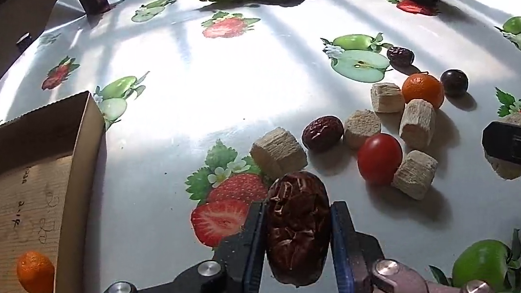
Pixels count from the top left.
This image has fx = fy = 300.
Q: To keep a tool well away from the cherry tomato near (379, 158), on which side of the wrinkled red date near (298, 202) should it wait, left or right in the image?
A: left
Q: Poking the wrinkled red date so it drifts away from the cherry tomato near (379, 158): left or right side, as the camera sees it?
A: right
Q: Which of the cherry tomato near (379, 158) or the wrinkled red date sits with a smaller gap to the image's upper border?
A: the cherry tomato
